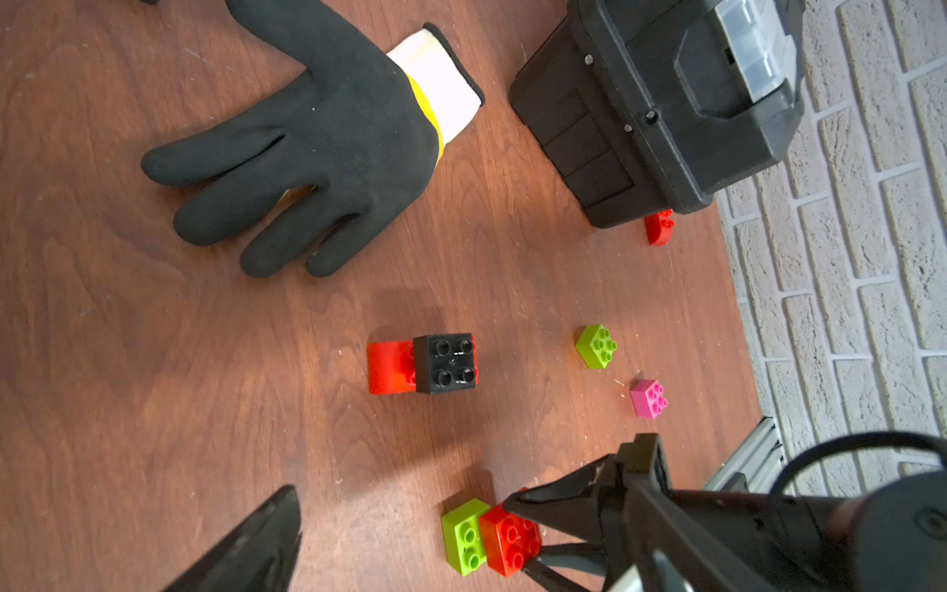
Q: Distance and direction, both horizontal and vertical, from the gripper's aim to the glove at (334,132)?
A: Move 8.8 centimeters to the left and 8.4 centimeters up to align with the glove at (334,132).
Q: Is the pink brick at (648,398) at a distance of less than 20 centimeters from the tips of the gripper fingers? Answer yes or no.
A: No
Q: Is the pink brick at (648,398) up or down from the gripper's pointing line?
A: In the gripper's own frame, the vertical direction toward the pink brick at (648,398) is down.
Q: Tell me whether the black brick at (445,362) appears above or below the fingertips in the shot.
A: In the shot, the black brick at (445,362) is above the fingertips.
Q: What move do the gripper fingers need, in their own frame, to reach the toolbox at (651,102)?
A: Looks like 15.4 centimeters to the right, 10.4 centimeters up and 25.4 centimeters forward.
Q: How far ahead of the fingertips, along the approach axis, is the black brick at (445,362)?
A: Approximately 9.8 centimeters.
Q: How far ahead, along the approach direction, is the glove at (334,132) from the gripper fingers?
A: The glove at (334,132): 18.4 centimeters.
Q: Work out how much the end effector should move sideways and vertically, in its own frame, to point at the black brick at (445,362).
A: The in-plane displacement from the gripper axis to the black brick at (445,362) amounts to 1.2 centimeters to the left and 2.9 centimeters down.
